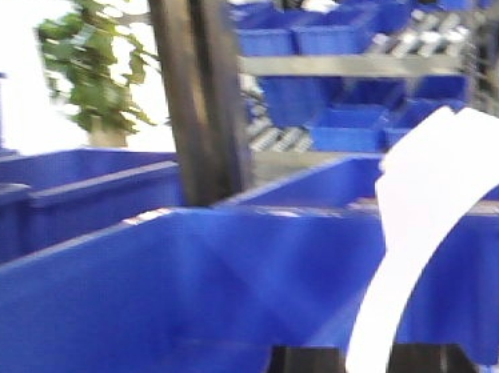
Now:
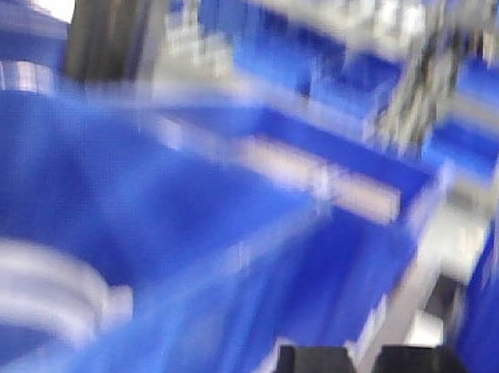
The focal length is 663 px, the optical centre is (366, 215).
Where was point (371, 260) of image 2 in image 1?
[492, 255]
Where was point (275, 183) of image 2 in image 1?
hidden
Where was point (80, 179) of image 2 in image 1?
[232, 276]
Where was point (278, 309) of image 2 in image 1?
[428, 324]
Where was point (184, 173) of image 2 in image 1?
[311, 240]
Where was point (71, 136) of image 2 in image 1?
[214, 245]
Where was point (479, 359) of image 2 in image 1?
out of view
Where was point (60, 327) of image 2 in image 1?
out of view
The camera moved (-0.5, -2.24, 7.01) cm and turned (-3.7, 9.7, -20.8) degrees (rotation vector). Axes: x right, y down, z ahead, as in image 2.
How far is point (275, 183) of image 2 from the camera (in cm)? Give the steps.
Match in image 1: hidden, so can't triangulate
Estimated depth ≈ 57.2 cm
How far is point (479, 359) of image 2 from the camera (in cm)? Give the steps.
Match in image 1: out of view, so can't triangulate
Estimated depth ≈ 59.5 cm
